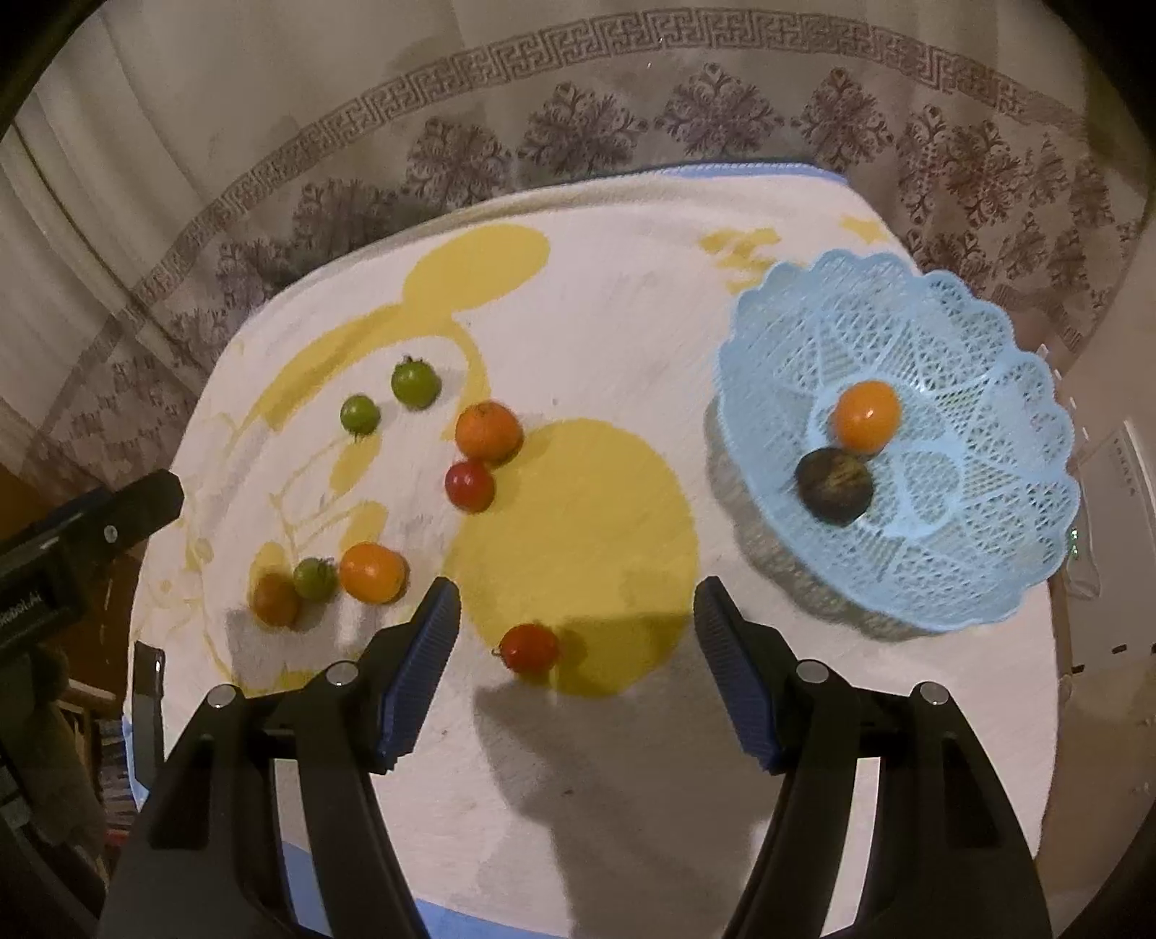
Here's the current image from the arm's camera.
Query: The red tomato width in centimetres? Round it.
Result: About 3 cm.
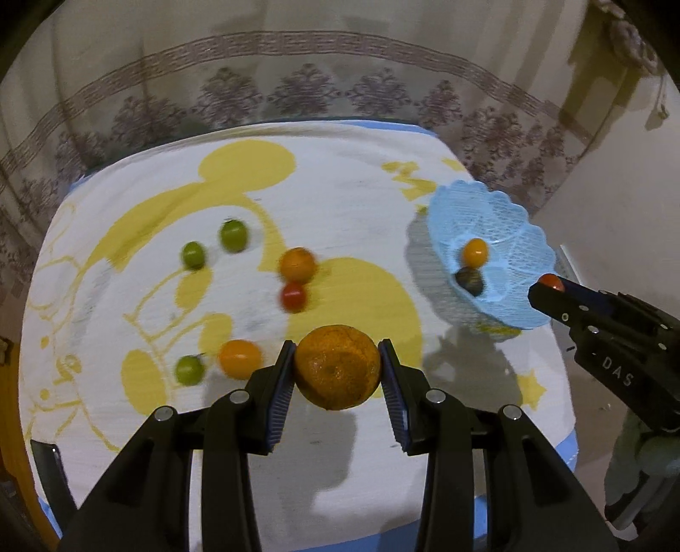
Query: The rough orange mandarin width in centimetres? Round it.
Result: About 4 cm.
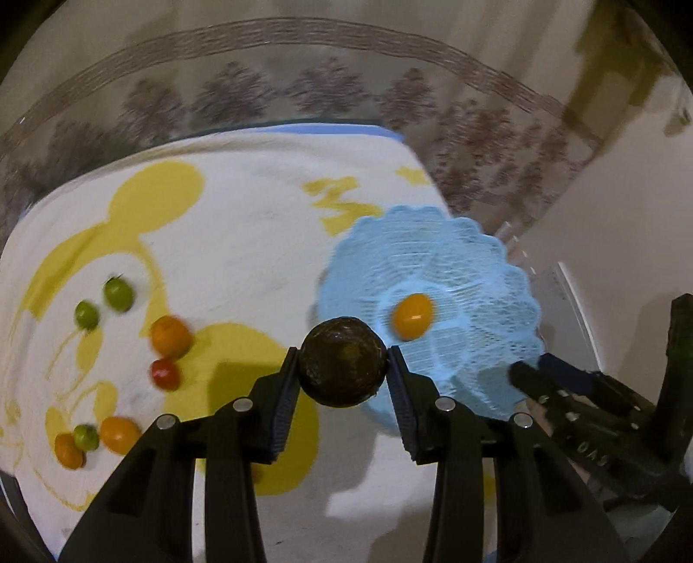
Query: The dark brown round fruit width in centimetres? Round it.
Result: About 4 cm.
